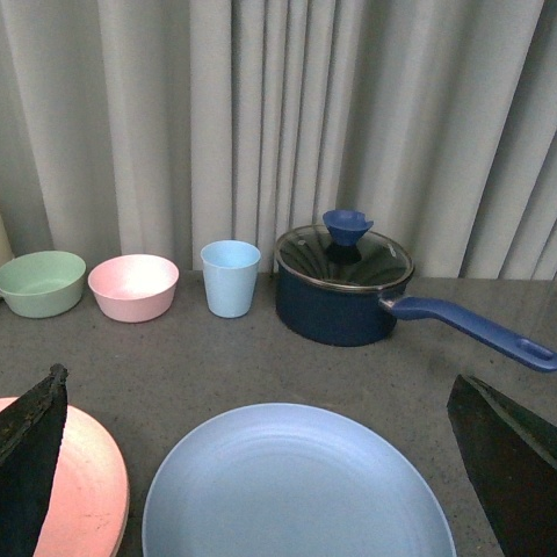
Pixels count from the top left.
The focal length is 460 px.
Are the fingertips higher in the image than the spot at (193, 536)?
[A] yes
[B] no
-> A
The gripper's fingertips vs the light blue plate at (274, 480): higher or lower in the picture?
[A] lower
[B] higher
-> B
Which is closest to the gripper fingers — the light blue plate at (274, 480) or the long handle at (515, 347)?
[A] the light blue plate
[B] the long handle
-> A
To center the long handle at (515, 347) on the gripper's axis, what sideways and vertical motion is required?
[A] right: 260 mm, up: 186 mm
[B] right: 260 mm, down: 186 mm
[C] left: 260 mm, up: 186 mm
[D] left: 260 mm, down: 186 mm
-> B
